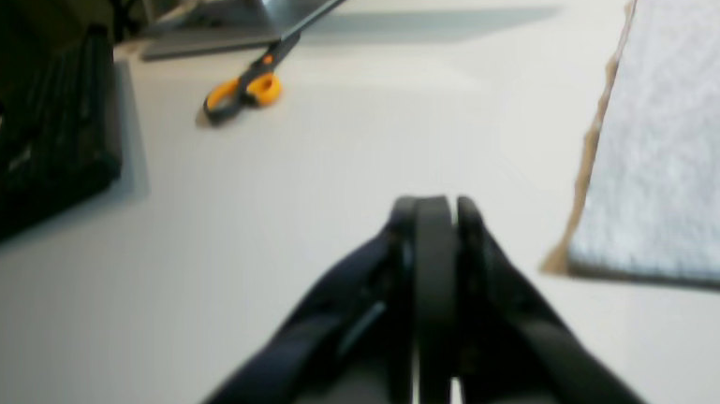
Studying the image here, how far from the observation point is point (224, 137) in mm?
488

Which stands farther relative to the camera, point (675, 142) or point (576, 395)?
point (675, 142)

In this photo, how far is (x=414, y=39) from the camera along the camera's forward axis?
54.0 centimetres

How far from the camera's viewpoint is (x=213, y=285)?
31.8cm

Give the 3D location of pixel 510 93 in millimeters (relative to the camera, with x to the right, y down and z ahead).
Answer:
(116, -82, 387)

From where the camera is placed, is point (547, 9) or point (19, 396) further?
point (547, 9)

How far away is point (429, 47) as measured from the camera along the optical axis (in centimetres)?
51.4

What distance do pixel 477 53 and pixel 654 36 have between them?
0.15m

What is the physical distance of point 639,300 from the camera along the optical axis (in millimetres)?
205

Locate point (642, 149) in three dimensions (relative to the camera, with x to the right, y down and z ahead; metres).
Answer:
(0.163, -0.031, 0.278)

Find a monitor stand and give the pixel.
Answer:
(253,5)

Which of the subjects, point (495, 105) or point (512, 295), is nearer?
point (512, 295)

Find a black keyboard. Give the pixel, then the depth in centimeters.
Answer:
(47, 146), 49.2 centimeters

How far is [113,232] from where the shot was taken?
1.340 feet

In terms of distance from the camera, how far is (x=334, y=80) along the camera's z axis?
51.6 centimetres

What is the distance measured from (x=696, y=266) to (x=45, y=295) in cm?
39.3

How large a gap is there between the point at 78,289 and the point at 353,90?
0.27 metres

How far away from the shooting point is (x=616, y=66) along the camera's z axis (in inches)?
14.33

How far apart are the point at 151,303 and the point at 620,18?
16.66 inches
